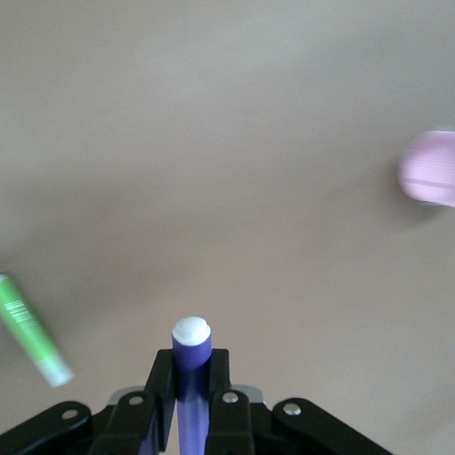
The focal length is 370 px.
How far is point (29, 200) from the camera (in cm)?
33.9
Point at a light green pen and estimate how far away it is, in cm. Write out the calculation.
Pixel: (27, 328)
Edge pixels: (15, 338), (40, 320)
Apparent size = √((40 − 15)² + (338 − 320)²) = 31 px
True size ≈ 3.2 cm
Depth = focal length × true size / apparent size = 370 × 3.2 / 31 = 38.2 cm
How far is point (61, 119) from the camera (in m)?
0.33
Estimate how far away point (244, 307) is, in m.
0.42
